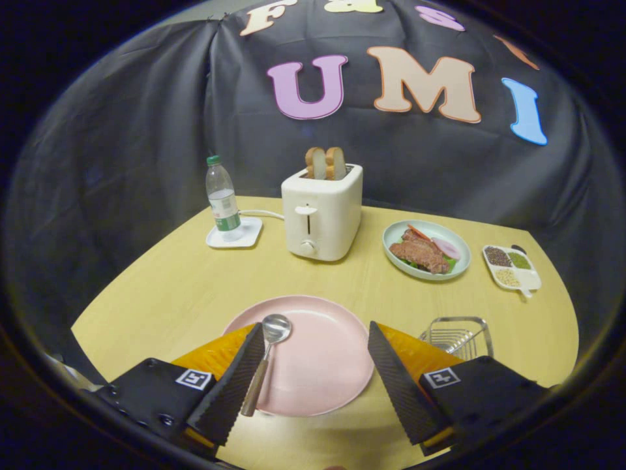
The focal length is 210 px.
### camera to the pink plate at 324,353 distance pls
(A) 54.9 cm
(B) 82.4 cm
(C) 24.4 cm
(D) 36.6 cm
C

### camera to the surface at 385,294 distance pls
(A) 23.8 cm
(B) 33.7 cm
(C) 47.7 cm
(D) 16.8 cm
B

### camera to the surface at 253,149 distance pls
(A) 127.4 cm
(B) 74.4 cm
B

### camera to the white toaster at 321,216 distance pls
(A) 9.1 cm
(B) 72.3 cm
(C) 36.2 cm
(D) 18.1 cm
C

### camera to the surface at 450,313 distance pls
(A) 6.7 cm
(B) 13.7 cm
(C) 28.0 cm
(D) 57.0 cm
C

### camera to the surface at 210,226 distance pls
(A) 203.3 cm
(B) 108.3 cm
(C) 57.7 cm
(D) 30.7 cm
C

